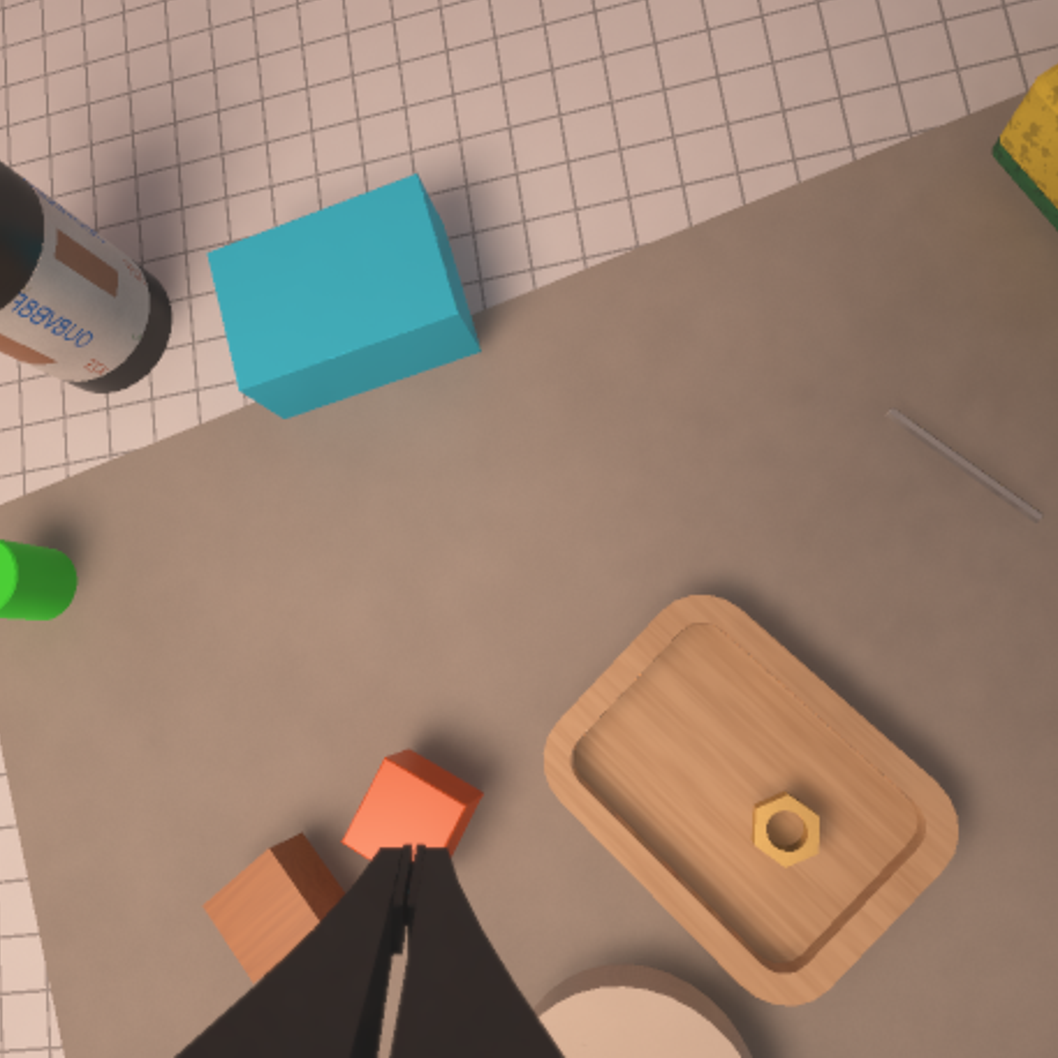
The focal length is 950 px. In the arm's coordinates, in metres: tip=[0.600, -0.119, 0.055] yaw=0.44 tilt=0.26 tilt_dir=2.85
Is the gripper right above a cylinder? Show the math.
Cylinder: at (12, 579)
Where the gripper would land: (522, 777)
Offset right in the image ≈ -0.150 m
Offset up in the image ≈ 0.059 m
Image right, in the arm's axes = (cos(yaw), sin(yaw)) = (cos(0.44), sin(0.44)) = (0.905, 0.426)
Image up, in the arm's axes = (-sin(yaw), cos(yaw)) = (-0.426, 0.905)
Move = offset right × image right + offset up × image up = -0.150 × (0.905, 0.426) + 0.059 × (-0.426, 0.905) = (-0.161, -0.011) m
New position = tip + move = (0.600, -0.119) + (-0.161, -0.011) = (0.439, -0.130) m
Length of the move = √((-0.161)² + (-0.011)²) = 0.161 m
Lined up (within 0.02 m)? 0.161 ≥ 0.02, so no
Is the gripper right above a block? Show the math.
Block: at (413, 806)
Where the gripper would land: (522, 777)
Offset right in the image ≈ -0.027 m
Offset up in the image ≈ -0.005 m
Image right, in the arm's axes = (cos(yaw), sin(yaw)) = (cos(0.44), sin(0.44)) = (0.905, 0.426)
Image up, in the arm's axes = (-sin(yaw), cos(yaw)) = (-0.426, 0.905)
Move = offset right × image right + offset up × image up = -0.027 × (0.905, 0.426) + (-0.005) × (-0.426, 0.905) = (-0.022, -0.016) m
New position = tip + move = (0.600, -0.119) + (-0.022, -0.016) = (0.578, -0.135) m
Length of the move = √((-0.022)² + (-0.016)²) = 0.027 m
Lined up (within 0.02 m)? 0.027 ≥ 0.02, so no
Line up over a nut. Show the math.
Nut: at (806, 839)
Where the gripper would land: (522, 777)
Offset right in the image ≈ 0.076 m
Offset up in the image ≈ -0.013 m
Image right, in the arm's axes = (cos(yaw), sin(yaw)) = (cos(0.44), sin(0.44)) = (0.905, 0.426)
Image up, in the arm's axes = (-sin(yaw), cos(yaw)) = (-0.426, 0.905)
Move = offset right × image right + offset up × image up = 0.076 × (0.905, 0.426) + (-0.013) × (-0.426, 0.905) = (0.074, 0.021) m
New position = tip + move = (0.600, -0.119) + (0.074, 0.021) = (0.674, -0.098) m
Length of the move = √(0.074² + 0.021²) = 0.077 m
Already lined up (within 0.02 m)? 0.077 ≥ 0.02, so no
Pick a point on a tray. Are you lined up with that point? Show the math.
Tray: at (728, 751)
Where the gripper would land: (522, 777)
Offset right in the image ≈ 0.057 m
Offset up in the image ≈ 0.009 m
Image right, in the arm's axes = (cos(yaw), sin(yaw)) = (cos(0.44), sin(0.44)) = (0.905, 0.426)
Image up, in the arm's axes = (-sin(yaw), cos(yaw)) = (-0.426, 0.905)
Move = offset right × image right + offset up × image up = 0.057 × (0.905, 0.426) + 0.009 × (-0.426, 0.905) = (0.048, 0.032) m
New position = tip + move = (0.600, -0.119) + (0.048, 0.032) = (0.648, -0.087) m
Length of the move = √(0.048² + 0.032²) = 0.058 m
Lined up (within 0.02 m)? 0.058 ≥ 0.02, so no
